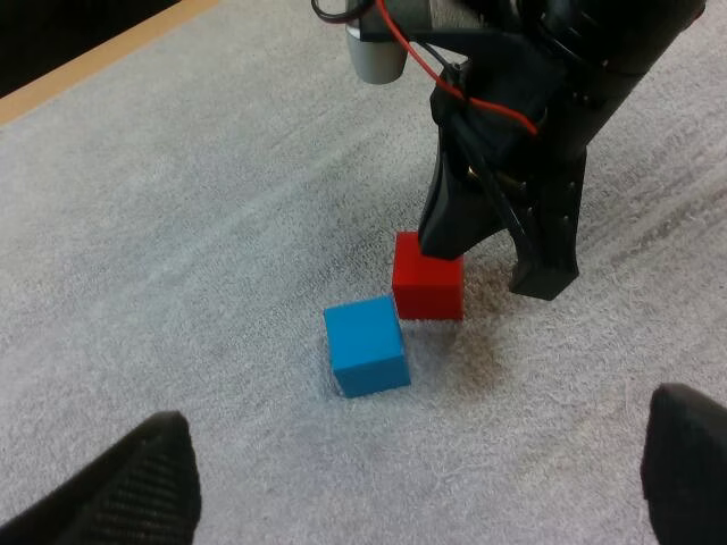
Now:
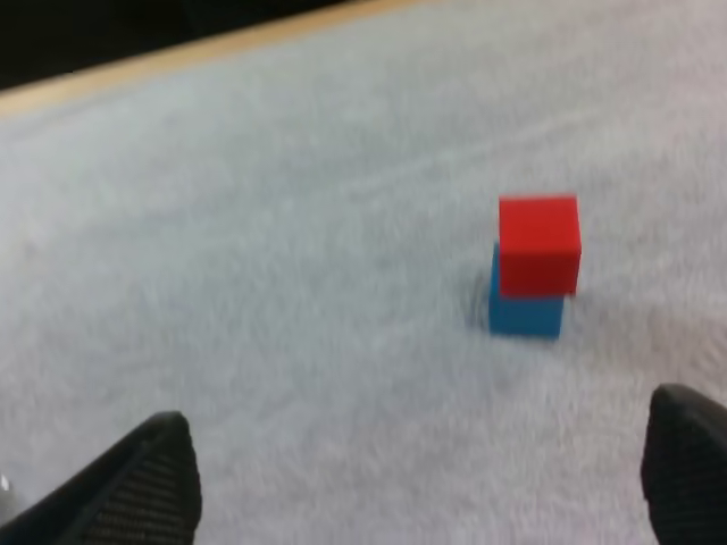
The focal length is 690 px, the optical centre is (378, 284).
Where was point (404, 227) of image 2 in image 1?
[231, 302]
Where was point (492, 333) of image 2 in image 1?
[348, 398]
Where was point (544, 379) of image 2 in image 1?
[409, 432]
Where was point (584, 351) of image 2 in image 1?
[437, 390]
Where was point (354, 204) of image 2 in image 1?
[171, 289]
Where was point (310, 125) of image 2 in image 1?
[94, 204]
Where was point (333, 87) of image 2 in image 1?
[106, 152]
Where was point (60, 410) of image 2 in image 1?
out of view
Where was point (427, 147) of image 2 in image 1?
[227, 201]
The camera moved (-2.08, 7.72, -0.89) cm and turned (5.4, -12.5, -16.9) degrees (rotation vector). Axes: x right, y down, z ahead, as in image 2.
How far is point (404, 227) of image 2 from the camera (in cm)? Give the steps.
In image 1: (231, 302)
Lens distortion: small
With the camera's turn undone = (231, 302) rotated by (-5.4, 12.5, 16.9) degrees = (373, 345)
Disparity in y = 345 - 227 = 118 px
Pixels from centre = 345 - 284 = 61 px
Depth = (focal length × move down - pixels from centre × move ahead) / disparity = (690 × 7.72 - 61 × (-0.89)) / 118 = (5326.8 - (-54.29)) / 118 = 5381.09 / 118 = 45.6 cm
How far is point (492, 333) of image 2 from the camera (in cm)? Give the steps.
In image 1: (348, 398)
Lens distortion: small
With the camera's turn undone = (348, 398) rotated by (-5.4, 12.5, 16.9) degrees = (456, 475)
Disparity in y = 475 - 333 = 142 px
Pixels from centre = 475 - 284 = 191 px
Depth = (focal length × move down - pixels from centre × move ahead) / disparity = (690 × 7.72 - 191 × (-0.89)) / 142 = (5326.8 - (-169.99)) / 142 = 5496.79 / 142 = 38.7 cm
